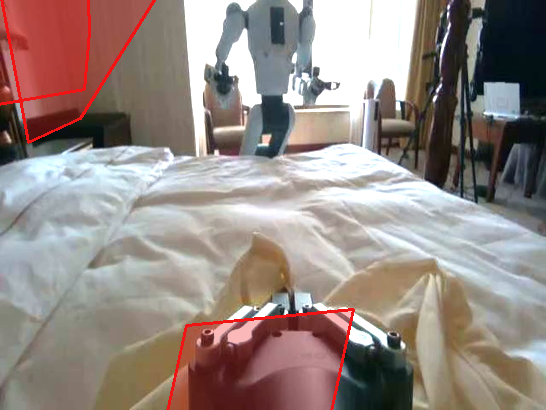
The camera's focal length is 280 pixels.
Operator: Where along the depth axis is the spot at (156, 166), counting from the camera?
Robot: Somewhere near 3.7 ft.
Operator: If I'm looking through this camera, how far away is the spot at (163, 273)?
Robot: The spot at (163, 273) sits about 1.7 ft away.
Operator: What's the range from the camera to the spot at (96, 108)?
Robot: Close to 9.1 ft.
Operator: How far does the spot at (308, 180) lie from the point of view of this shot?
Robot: Somewhere near 3.3 ft.
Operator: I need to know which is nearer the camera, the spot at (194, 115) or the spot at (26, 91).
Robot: Going with the spot at (26, 91).
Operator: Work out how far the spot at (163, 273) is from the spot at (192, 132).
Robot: My estimate is 8.9 ft.
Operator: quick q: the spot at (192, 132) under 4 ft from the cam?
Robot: no
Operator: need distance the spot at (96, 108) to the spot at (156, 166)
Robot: Roughly 7.2 ft.
